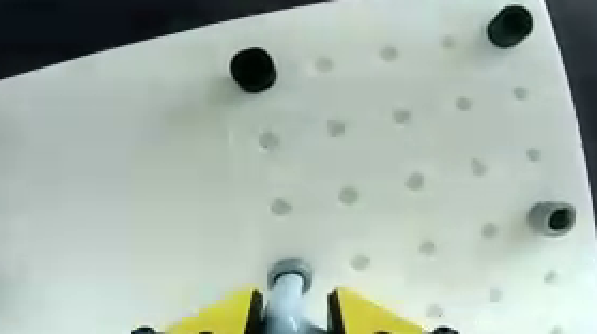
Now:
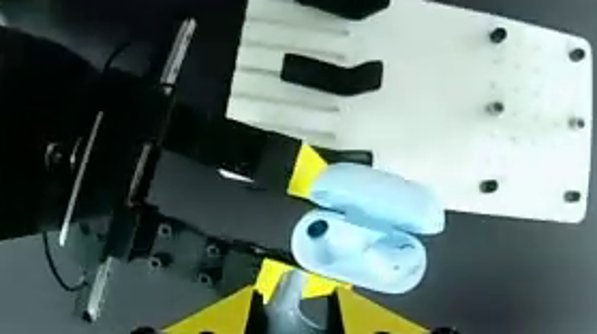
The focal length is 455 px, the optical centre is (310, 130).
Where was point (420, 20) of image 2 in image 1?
[68, 112]
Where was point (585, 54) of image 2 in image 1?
[531, 14]
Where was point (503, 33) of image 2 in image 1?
[259, 59]
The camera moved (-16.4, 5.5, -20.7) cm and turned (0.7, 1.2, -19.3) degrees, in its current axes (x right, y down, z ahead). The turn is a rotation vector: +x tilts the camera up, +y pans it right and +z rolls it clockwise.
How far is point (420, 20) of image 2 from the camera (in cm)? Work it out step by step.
Same point in image 1: (68, 112)
Lens distortion: too large to triangulate
Depth by eye ≈ 34.3 cm
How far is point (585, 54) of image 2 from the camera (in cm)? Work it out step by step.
Same point in image 1: (531, 14)
Lens distortion: too large to triangulate
Depth by eye ≈ 33.7 cm
